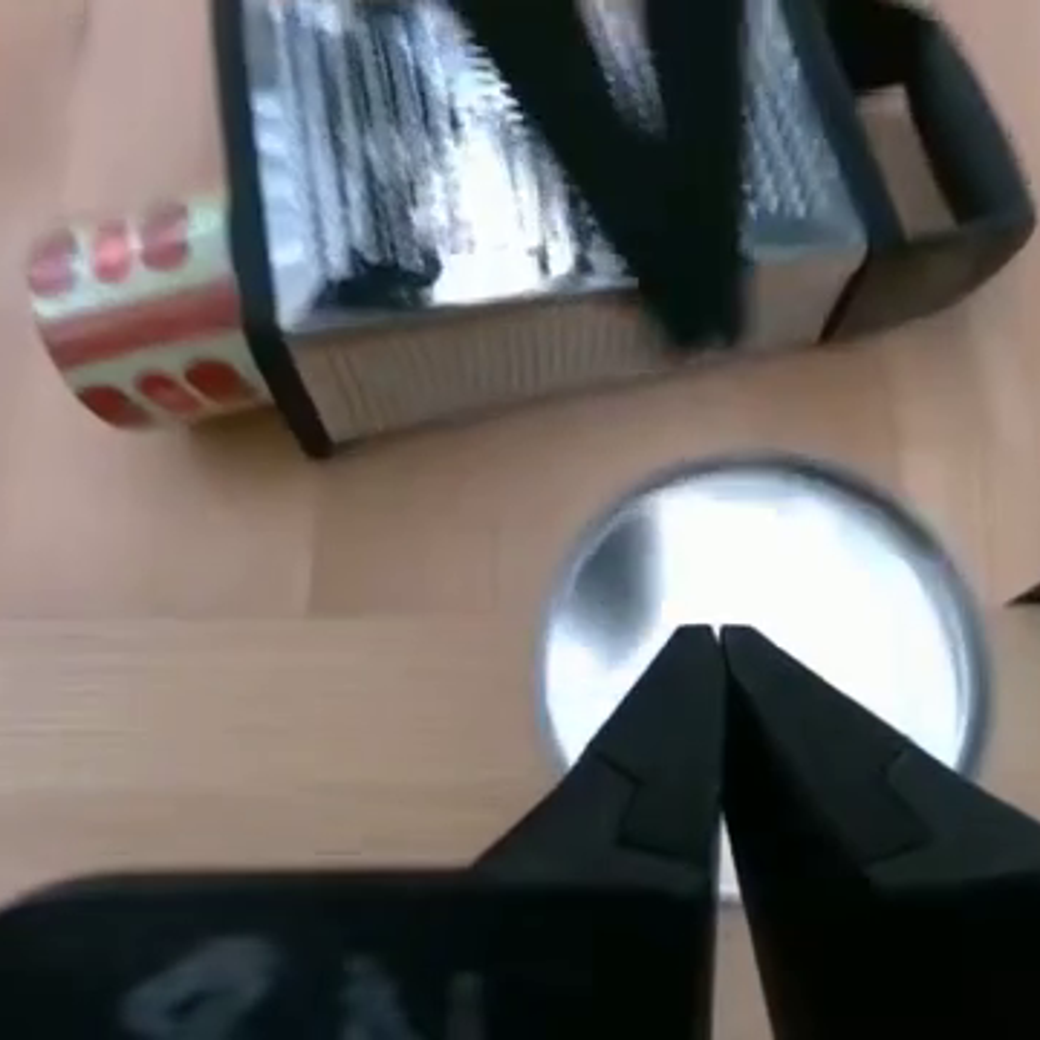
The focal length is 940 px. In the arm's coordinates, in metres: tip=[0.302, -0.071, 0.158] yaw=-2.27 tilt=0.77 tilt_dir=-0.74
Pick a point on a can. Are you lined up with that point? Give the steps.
Can: at (134, 290)
Where the gripper would land if lowered straight down: (655, 818)
Offset right in the image ~ -0.138 m
Offset up in the image ~ 0.124 m
Image right, in the arm's axes = (cos(yaw), sin(yaw)) = (cos(-2.27), sin(-2.27)) = (-0.644, -0.765)
Image up, in the arm's axes = (-sin(yaw), cos(yaw)) = (0.765, -0.644)
Move = offset right * image right + offset up * image up = -0.138 * (-0.644, -0.765) + 0.124 * (0.765, -0.644) = (0.184, 0.026) m
Goal = tip + move = (0.302, -0.071) + (0.184, 0.026) = (0.486, -0.045) m
Length of the move = sqrt(0.184**2 + 0.026**2) = 0.186 m
Lined up (within 0.02 m)? 0.186 >= 0.02, so no
